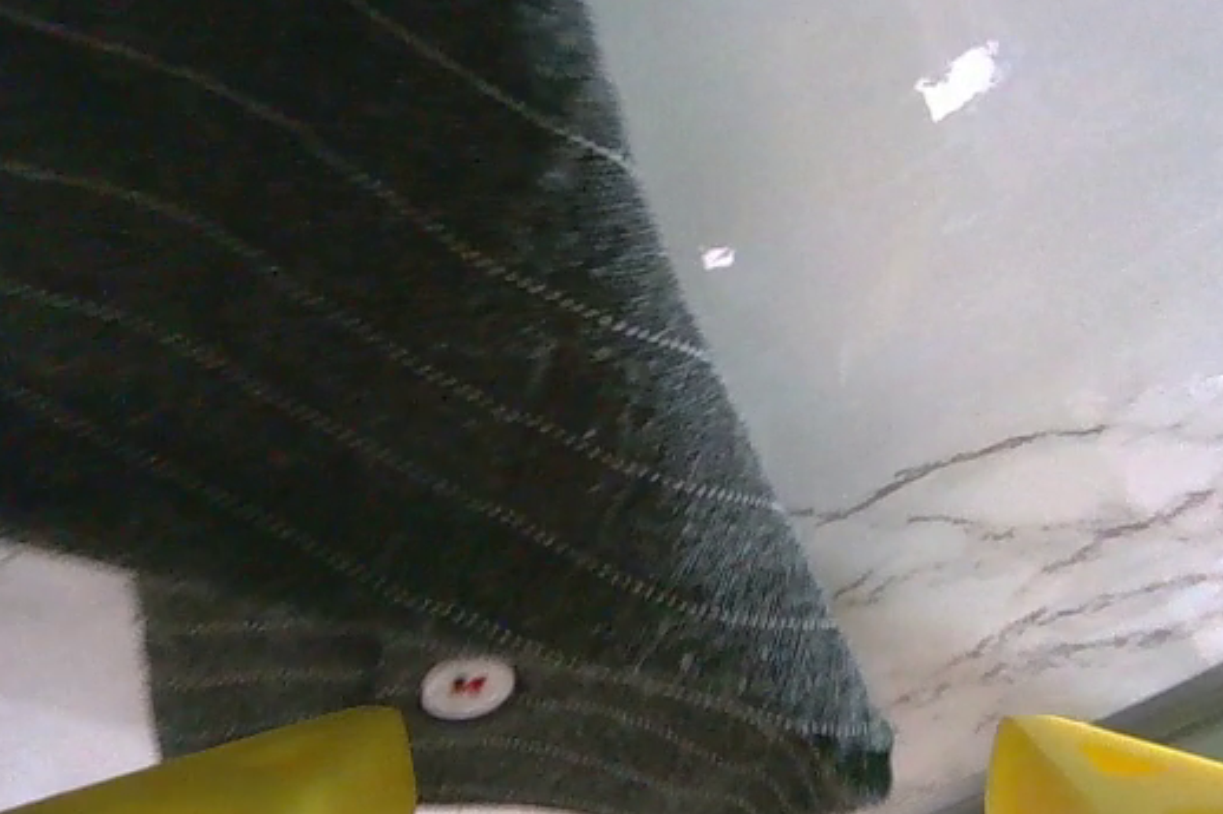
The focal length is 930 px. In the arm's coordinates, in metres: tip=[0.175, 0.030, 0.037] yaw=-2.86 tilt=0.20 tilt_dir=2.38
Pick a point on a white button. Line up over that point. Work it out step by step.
White button: pixel (463, 687)
Spot straight below the gripper: (678, 542)
Offset right in the picture ≈ -0.028 m
Offset up in the picture ≈ -0.016 m
Picture right, in the arm's axes = (cos(yaw), sin(yaw)) = (cos(-2.86), sin(-2.86)) = (-0.961, -0.278)
Picture up, in the arm's axes = (-sin(yaw), cos(yaw)) = (0.278, -0.961)
Move = offset right × picture right + offset up × picture up = -0.028 × (-0.961, -0.278) + (-0.016) × (0.278, -0.961) = (0.022, 0.023) m
Target = tip + move = (0.175, 0.030) + (0.022, 0.023) = (0.197, 0.053) m
Distance to move = √(0.022² + 0.023²) = 0.032 m
Lined up before the move (within 0.02 m)? 0.032 ≥ 0.02, so no
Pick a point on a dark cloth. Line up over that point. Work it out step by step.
Dark cloth: pixel (322, 340)
Spot straight below the gripper: (678, 542)
Offset right in the picture ≈ -0.032 m
Offset up in the picture ≈ 0.040 m
Picture right, in the arm's axes = (cos(yaw), sin(yaw)) = (cos(-2.86), sin(-2.86)) = (-0.961, -0.278)
Picture up, in the arm's axes = (-sin(yaw), cos(yaw)) = (0.278, -0.961)
Move = offset right × picture right + offset up × picture up = -0.032 × (-0.961, -0.278) + 0.040 × (0.278, -0.961) = (0.042, -0.030) m
Target = tip + move = (0.175, 0.030) + (0.042, -0.030) = (0.217, 0.000) m
Distance to move = √(0.042² + (-0.030)²) = 0.052 m
Lined up before the move (within 0.02 m)? 0.052 ≥ 0.02, so no
